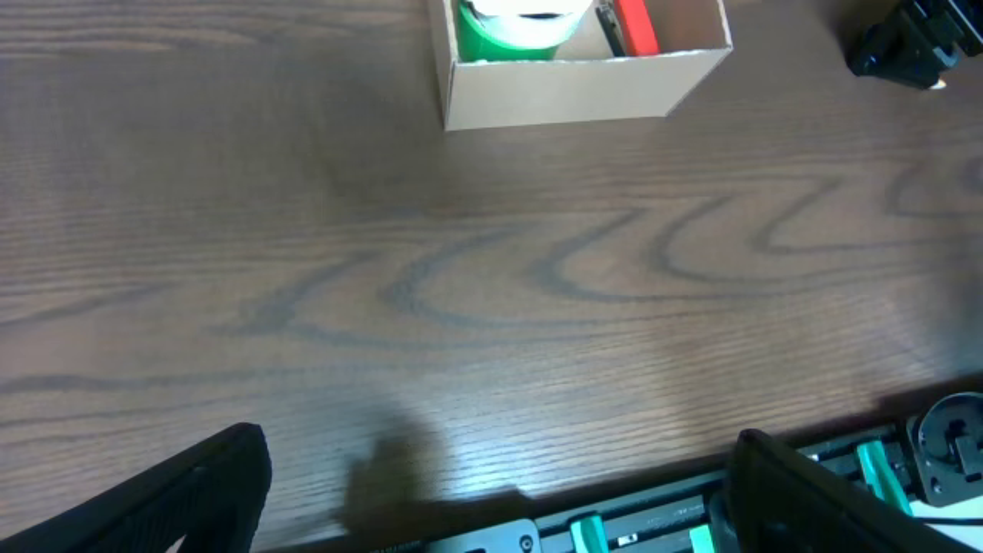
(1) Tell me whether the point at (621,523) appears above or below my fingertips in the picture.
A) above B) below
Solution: B)
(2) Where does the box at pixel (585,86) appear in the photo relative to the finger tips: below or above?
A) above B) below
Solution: A)
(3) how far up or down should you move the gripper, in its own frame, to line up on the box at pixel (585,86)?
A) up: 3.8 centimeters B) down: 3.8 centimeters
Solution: A)
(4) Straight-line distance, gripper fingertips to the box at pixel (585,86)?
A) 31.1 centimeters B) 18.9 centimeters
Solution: A)
